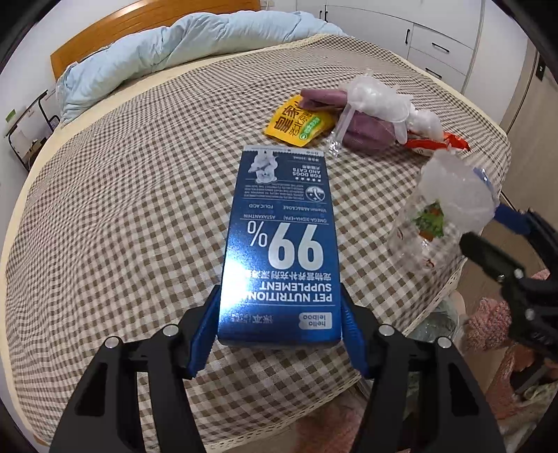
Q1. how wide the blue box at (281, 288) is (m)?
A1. approximately 0.060 metres

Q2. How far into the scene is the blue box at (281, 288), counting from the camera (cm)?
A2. approximately 10.2 centimetres

